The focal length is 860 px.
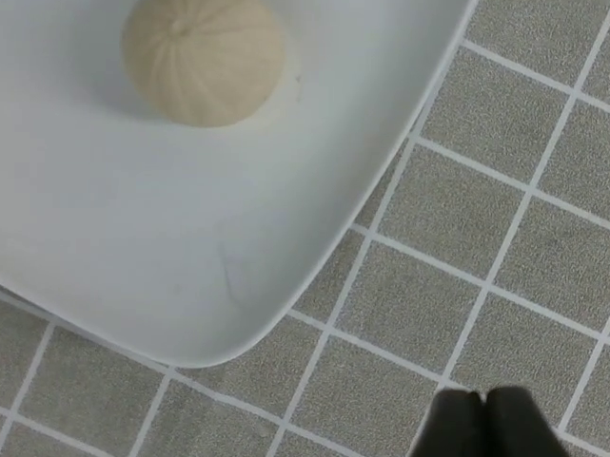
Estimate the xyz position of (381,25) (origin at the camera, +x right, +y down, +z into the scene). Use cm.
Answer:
(2.8, -7.5, 32.0)

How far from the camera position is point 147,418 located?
347 mm

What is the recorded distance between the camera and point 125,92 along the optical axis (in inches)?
13.40

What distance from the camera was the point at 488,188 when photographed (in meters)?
0.32

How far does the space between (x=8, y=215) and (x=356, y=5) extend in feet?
0.50

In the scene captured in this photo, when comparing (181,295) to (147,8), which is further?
(181,295)

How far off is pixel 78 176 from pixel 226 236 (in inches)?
2.35

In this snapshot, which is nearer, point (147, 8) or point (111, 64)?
point (147, 8)

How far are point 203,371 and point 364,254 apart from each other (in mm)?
77

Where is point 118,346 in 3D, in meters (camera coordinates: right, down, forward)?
(-0.071, 0.045, 0.349)

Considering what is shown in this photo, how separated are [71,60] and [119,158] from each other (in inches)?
1.60

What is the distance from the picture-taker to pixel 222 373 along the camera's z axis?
0.34m

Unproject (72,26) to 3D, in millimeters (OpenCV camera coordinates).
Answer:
(-85, -76, 343)

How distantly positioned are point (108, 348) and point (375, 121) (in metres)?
0.14

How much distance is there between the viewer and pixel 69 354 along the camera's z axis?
35.1 centimetres

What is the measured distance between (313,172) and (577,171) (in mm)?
99

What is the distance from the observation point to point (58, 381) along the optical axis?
1.156 ft

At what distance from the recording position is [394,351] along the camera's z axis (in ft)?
1.07

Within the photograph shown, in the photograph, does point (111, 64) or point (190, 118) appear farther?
point (111, 64)

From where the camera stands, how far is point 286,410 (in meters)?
0.34

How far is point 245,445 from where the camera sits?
0.34 m
